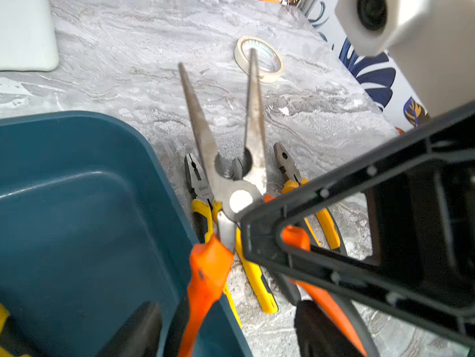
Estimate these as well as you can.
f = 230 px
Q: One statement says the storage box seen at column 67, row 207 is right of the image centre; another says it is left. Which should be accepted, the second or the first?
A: the second
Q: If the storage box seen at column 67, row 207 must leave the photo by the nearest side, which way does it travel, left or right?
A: left
